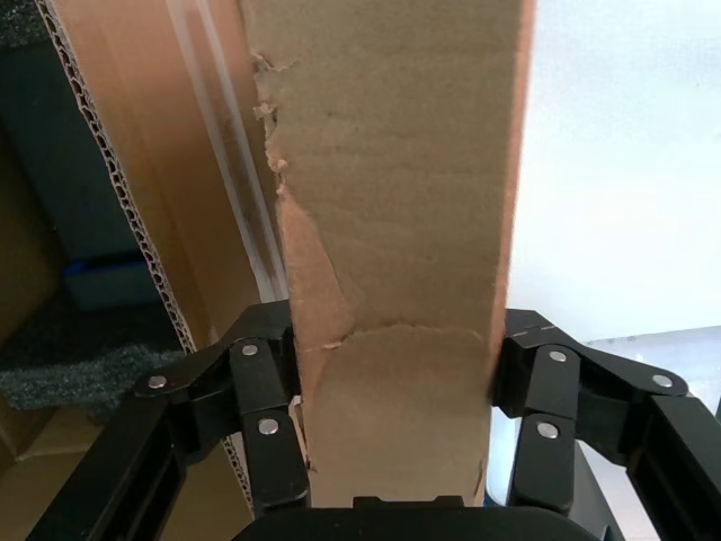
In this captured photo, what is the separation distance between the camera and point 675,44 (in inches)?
11.87

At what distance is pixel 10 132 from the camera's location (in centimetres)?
41.9

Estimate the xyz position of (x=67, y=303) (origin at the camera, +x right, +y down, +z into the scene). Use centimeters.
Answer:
(-29.6, 3.3, 48.0)

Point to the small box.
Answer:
[393, 224]

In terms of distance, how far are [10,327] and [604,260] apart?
20.21 inches

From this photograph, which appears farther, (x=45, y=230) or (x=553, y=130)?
(x=45, y=230)

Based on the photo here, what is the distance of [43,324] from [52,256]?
7.6 centimetres

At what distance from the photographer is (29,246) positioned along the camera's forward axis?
1.499 ft

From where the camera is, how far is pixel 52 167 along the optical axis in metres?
0.44

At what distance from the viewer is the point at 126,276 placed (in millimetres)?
468

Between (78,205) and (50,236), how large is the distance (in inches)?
2.20

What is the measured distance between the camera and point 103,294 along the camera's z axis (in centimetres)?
47.3

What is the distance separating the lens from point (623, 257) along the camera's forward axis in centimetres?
37.7

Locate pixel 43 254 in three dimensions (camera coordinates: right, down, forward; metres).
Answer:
(-0.315, -0.016, 0.472)

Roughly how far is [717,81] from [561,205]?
0.12 meters

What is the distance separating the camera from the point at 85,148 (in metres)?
0.43

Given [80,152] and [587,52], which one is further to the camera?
[80,152]

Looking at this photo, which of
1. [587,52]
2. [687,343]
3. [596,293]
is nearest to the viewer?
[587,52]
